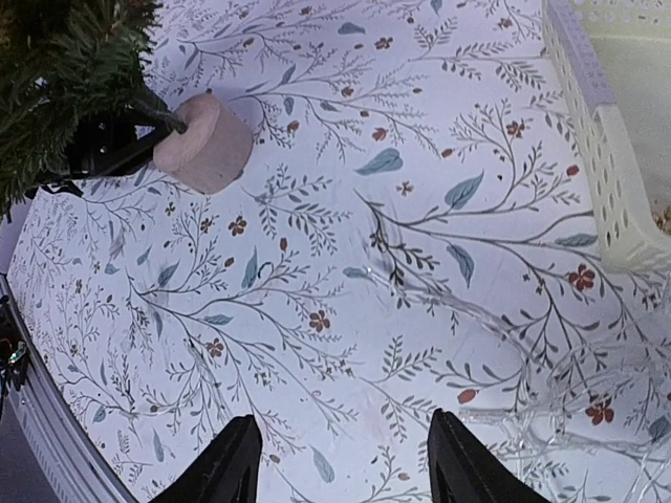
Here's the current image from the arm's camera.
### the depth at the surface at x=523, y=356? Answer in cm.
17 centimeters

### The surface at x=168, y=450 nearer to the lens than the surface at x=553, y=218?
no

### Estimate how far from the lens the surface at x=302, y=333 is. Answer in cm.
23 centimeters

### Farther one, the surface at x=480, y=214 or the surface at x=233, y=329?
the surface at x=233, y=329

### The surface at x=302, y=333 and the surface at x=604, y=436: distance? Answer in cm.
20 centimeters

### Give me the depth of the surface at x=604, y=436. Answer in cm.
14 centimeters

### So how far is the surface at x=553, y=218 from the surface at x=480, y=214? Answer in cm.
5 centimeters

